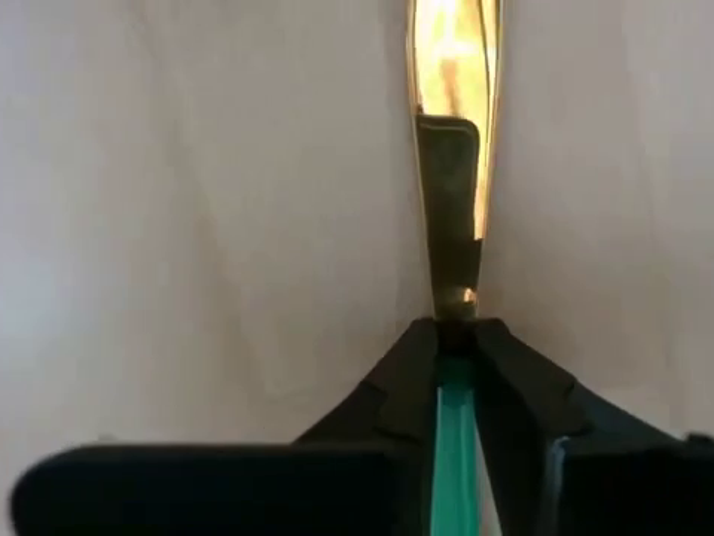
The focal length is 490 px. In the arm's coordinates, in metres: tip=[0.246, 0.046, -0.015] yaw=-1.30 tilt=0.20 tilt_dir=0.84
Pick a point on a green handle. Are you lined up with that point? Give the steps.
Green handle: pixel (452, 410)
Where the gripper would land: (451, 348)
Error right in the picture ~ 0.001 m
Error up in the picture ~ -0.009 m
Picture right, in the arm's axes = (cos(yaw), sin(yaw)) = (cos(-1.30), sin(-1.30)) = (0.267, -0.964)
Picture up, in the arm's axes = (-sin(yaw), cos(yaw)) = (0.964, 0.267)
Move = error right * picture right + error up * picture up = 0.001 * (0.267, -0.964) + (-0.009) * (0.964, 0.267) = (-0.008, -0.003) m
New position = tip + move = (0.246, 0.046) + (-0.008, -0.003) = (0.238, 0.043) m
Length of the move = sqrt((-0.008)**2 + (-0.003)**2) = 0.009 m
Lined up (within 0.02 m)? 0.009 < 0.02, so yes
